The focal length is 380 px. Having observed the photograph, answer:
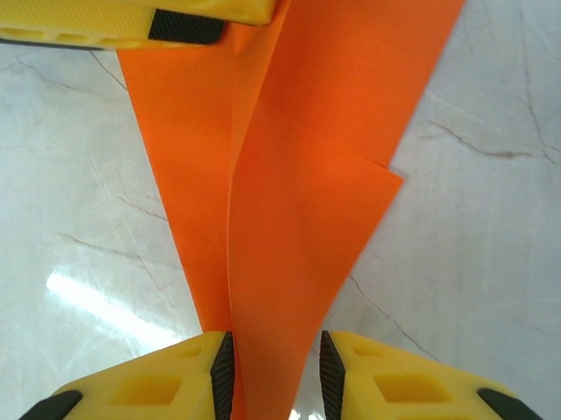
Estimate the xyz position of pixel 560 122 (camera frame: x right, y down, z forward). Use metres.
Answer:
(0.080, -0.025, 0.109)

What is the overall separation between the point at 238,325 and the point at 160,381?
4.2 centimetres

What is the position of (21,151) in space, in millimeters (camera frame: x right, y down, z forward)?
(-85, -19, 121)

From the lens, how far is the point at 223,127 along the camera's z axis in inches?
4.52

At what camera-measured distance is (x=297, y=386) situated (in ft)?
0.369

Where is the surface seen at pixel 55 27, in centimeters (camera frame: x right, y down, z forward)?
(-5.3, -4.3, 8.6)

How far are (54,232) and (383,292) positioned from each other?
0.105 meters

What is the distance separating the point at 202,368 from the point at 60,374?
0.078 meters

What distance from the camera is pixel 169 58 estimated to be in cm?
11.7

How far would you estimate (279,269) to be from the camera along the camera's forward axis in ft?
0.365

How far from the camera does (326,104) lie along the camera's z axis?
0.111 metres

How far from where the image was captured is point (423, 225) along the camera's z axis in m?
0.112

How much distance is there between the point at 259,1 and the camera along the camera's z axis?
7.8 cm

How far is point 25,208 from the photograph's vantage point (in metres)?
0.121

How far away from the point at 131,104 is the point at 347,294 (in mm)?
90

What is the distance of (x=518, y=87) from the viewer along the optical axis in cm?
11.0

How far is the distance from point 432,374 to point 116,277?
0.308 ft

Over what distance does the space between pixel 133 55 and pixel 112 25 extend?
0.079 feet
